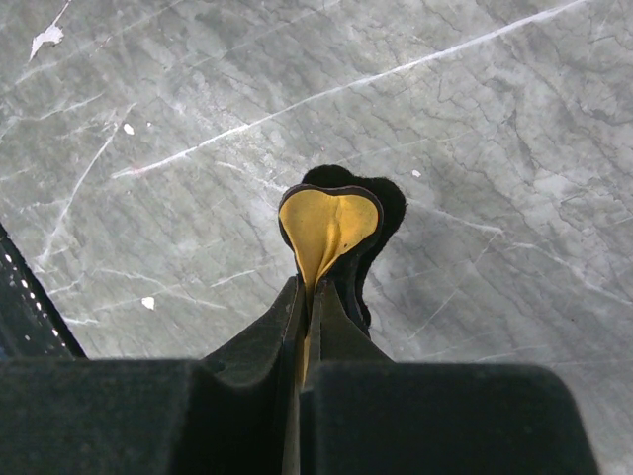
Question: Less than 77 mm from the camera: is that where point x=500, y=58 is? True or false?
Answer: False

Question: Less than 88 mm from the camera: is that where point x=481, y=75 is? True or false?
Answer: False

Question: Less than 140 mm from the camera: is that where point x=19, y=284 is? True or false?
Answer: False

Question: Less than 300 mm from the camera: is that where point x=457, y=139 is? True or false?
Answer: True

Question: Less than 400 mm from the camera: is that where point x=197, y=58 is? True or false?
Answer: True

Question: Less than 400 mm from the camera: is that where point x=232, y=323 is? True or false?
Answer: True

